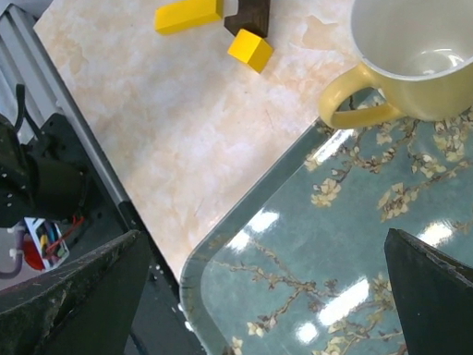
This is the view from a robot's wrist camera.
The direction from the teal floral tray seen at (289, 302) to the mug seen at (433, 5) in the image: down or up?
up
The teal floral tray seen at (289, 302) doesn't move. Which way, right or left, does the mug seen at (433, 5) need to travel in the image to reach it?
left
